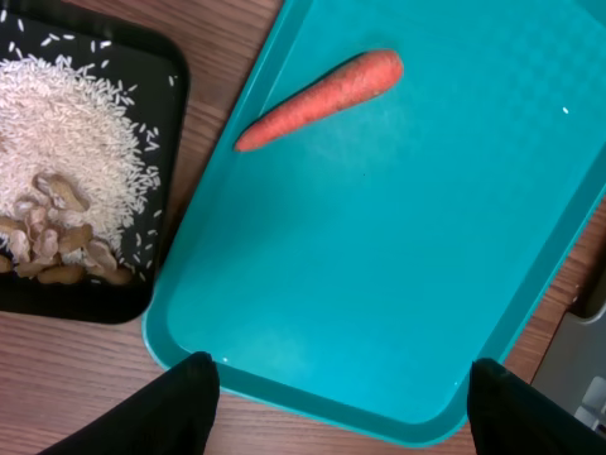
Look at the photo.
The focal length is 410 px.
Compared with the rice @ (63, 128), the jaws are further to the right in the image.
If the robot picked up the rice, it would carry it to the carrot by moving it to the right in the frame.
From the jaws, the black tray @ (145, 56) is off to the left as seen in the photo.
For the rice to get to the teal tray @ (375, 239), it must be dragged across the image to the right.
